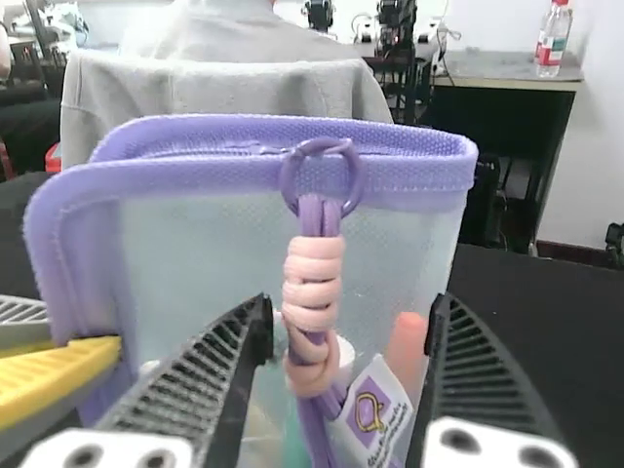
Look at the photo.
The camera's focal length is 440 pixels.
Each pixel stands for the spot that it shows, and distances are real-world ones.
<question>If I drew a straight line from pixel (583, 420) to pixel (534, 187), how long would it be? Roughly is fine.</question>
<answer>About 140 cm, straight-line.</answer>
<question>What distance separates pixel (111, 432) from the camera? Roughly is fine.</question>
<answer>The depth is 8 cm.</answer>
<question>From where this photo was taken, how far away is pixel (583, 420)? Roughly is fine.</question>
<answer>The camera is 27 cm from pixel (583, 420).</answer>
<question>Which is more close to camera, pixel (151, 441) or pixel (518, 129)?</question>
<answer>Pixel (151, 441) is the nearer one.</answer>
